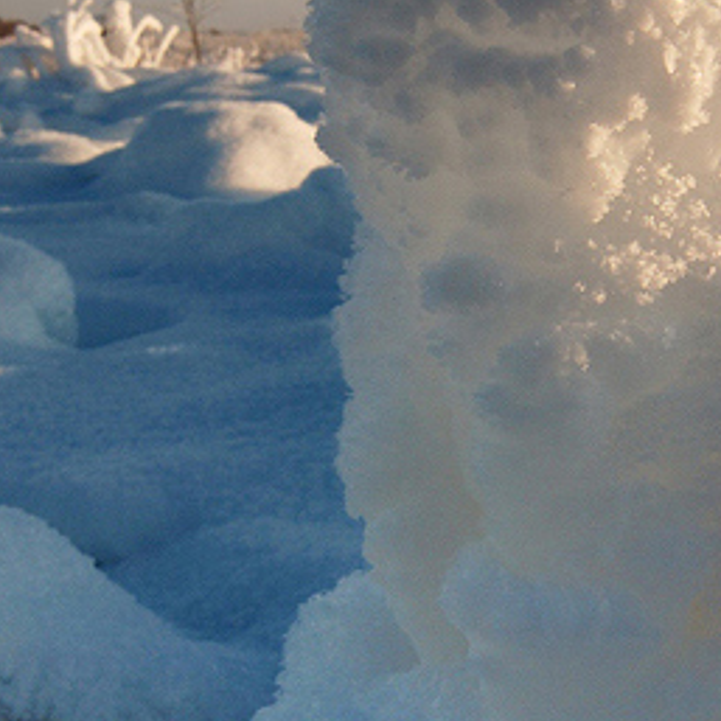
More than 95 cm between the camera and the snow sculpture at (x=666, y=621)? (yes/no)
no

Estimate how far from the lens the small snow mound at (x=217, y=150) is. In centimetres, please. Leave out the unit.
320.7

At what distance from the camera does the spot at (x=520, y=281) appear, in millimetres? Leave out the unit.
408

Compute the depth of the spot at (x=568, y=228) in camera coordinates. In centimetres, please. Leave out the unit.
40.5

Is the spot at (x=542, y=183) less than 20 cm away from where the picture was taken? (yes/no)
no

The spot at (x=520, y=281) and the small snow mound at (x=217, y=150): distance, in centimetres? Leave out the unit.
289.2

